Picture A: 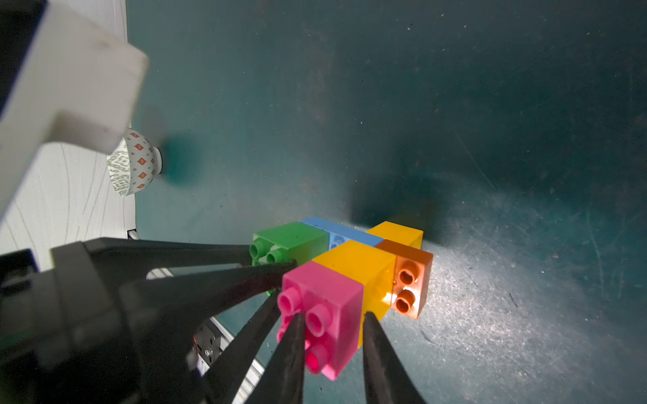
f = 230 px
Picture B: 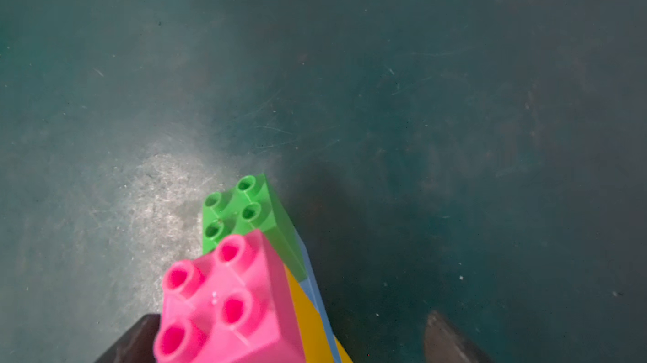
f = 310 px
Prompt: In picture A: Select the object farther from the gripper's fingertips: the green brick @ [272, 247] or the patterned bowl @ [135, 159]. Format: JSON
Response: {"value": "patterned bowl"}

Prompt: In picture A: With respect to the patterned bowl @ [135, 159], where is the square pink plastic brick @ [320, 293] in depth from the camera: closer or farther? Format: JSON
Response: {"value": "closer"}

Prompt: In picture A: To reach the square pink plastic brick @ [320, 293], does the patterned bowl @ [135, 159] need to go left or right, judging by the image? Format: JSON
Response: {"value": "right"}

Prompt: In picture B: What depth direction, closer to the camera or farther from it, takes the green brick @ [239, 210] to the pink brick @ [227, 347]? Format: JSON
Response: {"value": "closer"}

